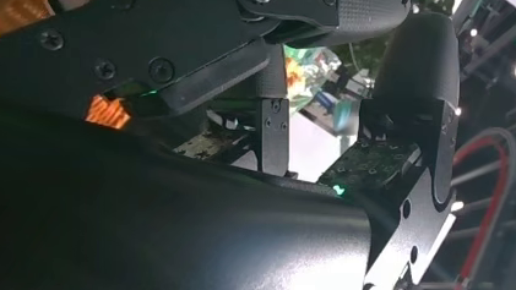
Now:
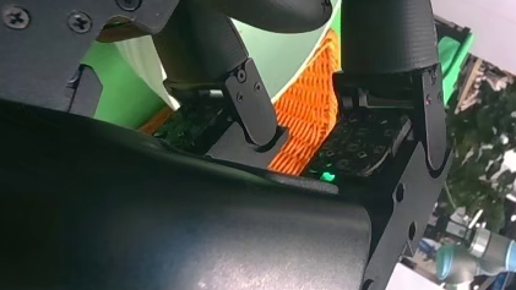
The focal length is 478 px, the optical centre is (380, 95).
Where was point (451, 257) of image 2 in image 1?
[348, 112]
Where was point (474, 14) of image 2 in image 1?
out of view
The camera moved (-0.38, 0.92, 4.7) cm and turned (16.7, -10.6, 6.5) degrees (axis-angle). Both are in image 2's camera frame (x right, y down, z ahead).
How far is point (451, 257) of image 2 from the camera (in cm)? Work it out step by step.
Match in image 1: (348, 112)
Lens distortion: small
With the camera's turn undone = (348, 112) rotated by (-16.7, 10.6, -6.5) degrees = (448, 256)
Disparity in x = 448 - 451 = -3 px, too small to triangulate
Depth ≈ 148.1 cm
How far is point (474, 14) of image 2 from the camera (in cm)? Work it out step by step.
Match in image 1: out of view, so can't triangulate
Depth ≈ 285.8 cm
